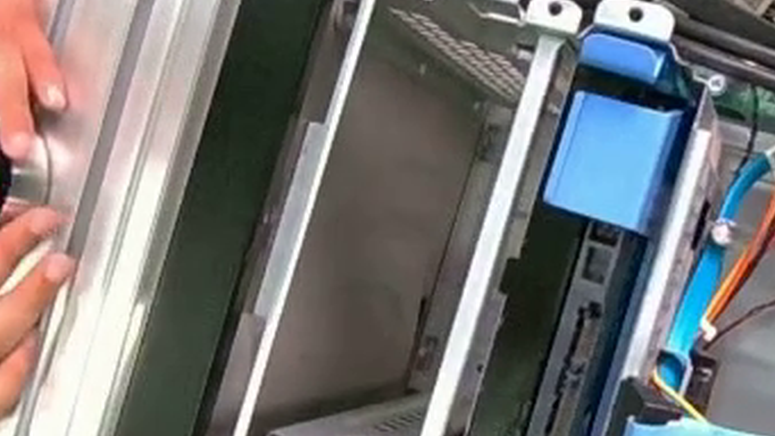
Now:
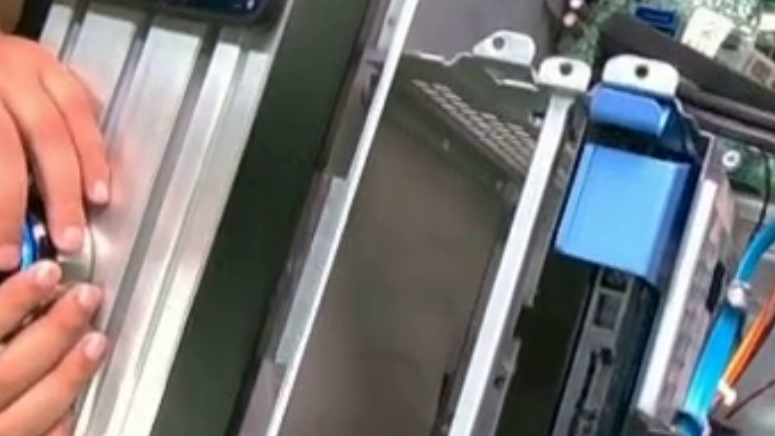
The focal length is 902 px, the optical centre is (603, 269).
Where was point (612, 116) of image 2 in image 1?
[604, 63]
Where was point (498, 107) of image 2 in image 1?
[481, 39]
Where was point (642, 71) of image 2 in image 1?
[636, 14]
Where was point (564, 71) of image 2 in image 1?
[553, 11]
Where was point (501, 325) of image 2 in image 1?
[487, 277]
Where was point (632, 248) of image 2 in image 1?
[624, 201]
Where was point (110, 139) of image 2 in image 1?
[60, 40]
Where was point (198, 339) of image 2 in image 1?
[173, 292]
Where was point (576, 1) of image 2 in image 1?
out of view
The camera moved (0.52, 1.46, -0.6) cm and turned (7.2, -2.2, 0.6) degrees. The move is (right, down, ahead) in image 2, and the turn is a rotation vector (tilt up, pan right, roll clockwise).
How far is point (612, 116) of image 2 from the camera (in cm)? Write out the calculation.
Same point in image 1: (604, 63)
Lens distortion: small
With the camera's turn undone = (604, 63) rotated by (-7.2, 2.2, -0.6) degrees = (637, 179)
Parallax in y = 179 - 116 = 63 px
Pixels from centre = 179 - 269 = -90 px
Depth = (focal length * move down - pixels from centre * move ahead) / parallax = (902 * 1.46 - (-90) * (-0.6)) / 63 = (1316.92 - 54) / 63 = 1262.92 / 63 = 20.0 cm
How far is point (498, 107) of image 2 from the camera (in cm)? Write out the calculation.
Same point in image 1: (481, 39)
Lens distortion: small
With the camera's turn undone = (481, 39) rotated by (-7.2, 2.2, -0.6) degrees = (517, 158)
Parallax in y = 158 - 107 = 51 px
Pixels from centre = 158 - 269 = -111 px
Depth = (focal length * move down - pixels from centre * move ahead) / parallax = (902 * 1.46 - (-111) * (-0.6)) / 51 = (1316.92 - 66.6) / 51 = 1250.32 / 51 = 24.5 cm
